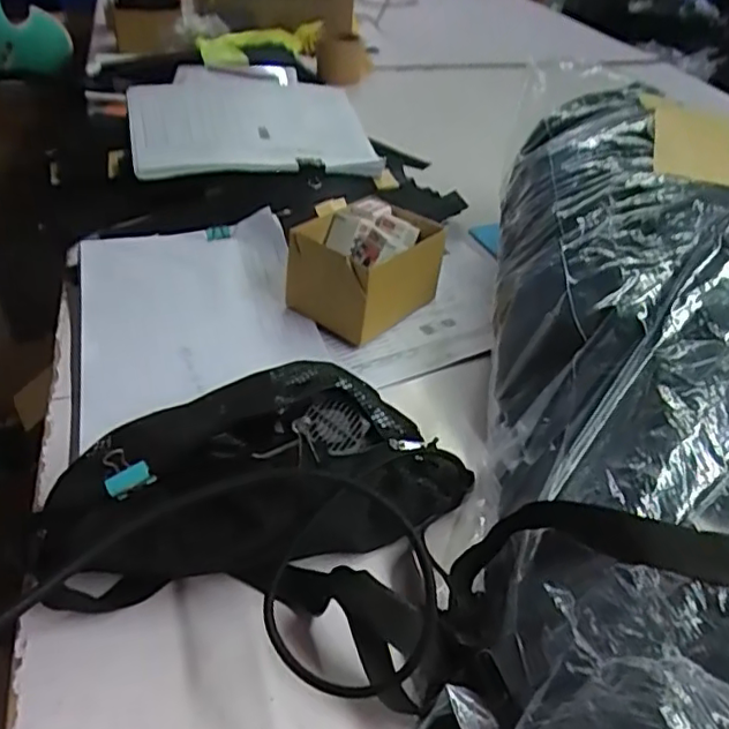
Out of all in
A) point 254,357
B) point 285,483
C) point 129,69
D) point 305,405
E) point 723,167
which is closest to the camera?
point 285,483

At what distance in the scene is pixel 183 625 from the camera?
1.354 ft

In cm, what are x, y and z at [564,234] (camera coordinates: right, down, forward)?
(16.0, -10.4, 53.3)

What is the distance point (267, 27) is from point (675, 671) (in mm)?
1571

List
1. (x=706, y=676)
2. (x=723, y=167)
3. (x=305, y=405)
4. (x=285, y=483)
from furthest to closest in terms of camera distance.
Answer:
(x=723, y=167), (x=305, y=405), (x=285, y=483), (x=706, y=676)

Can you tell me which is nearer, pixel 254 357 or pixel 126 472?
pixel 126 472

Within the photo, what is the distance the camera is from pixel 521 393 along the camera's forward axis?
18.33 inches

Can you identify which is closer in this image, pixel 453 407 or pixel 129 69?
pixel 453 407

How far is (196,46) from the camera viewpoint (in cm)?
122.0

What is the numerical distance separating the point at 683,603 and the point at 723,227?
0.981ft

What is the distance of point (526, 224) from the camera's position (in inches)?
23.71

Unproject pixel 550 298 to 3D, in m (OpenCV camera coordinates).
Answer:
(0.136, -0.048, 0.486)

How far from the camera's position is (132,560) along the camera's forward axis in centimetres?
39.7

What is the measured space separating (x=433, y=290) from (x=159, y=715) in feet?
1.521

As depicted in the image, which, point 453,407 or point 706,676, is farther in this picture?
point 453,407

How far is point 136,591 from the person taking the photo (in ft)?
1.388

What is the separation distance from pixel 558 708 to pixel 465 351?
0.380 meters

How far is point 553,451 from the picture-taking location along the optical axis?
0.436 metres

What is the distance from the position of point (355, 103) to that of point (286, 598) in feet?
2.672

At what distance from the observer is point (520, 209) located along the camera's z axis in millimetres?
632

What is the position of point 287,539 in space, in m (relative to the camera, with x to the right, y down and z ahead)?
(-0.045, 0.103, 0.392)

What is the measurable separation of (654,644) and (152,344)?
461 millimetres

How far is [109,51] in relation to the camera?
1.301 metres
